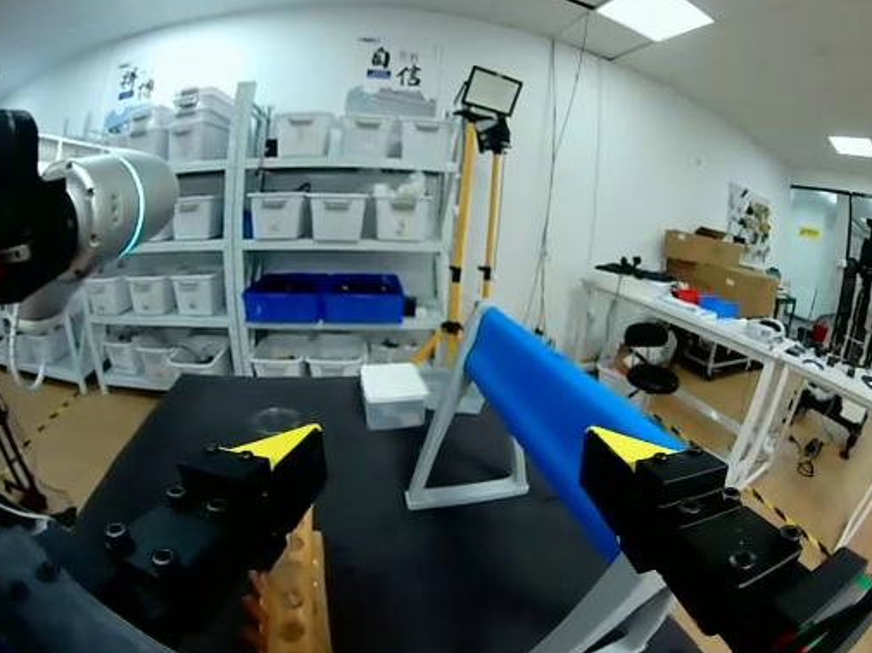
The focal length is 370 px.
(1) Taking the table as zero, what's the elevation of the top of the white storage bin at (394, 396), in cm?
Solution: 6.1
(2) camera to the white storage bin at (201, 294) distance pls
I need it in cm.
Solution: 161.9
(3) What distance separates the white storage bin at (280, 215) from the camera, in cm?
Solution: 158.2
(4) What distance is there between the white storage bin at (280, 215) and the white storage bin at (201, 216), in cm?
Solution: 49.2
